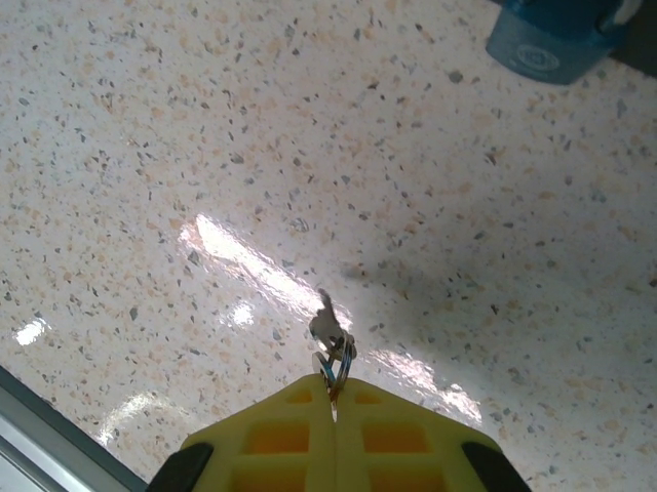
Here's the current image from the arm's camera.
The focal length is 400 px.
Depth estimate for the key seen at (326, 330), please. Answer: 13.1 cm
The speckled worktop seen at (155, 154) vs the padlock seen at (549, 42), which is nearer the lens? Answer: the padlock
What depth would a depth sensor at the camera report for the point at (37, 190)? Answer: 15.4 cm
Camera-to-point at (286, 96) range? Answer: 12.3 cm
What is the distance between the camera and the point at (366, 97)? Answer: 11.7 cm
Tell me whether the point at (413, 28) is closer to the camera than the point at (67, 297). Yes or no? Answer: yes
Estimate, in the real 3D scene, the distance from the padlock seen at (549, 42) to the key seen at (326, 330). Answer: 9.7 cm
